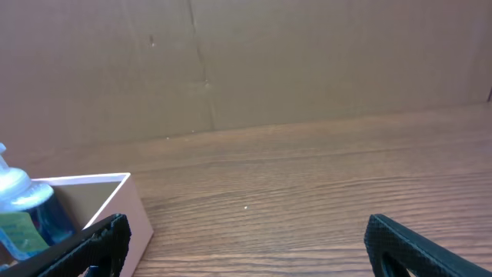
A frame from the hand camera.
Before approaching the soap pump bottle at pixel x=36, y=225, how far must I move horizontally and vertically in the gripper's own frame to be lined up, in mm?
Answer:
left by 246, then down by 145
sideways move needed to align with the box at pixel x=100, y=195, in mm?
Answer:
left by 188
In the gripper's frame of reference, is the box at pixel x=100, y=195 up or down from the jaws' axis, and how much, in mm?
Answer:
down by 132
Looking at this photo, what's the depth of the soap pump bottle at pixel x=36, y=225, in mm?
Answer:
292
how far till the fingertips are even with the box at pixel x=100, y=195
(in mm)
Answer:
189
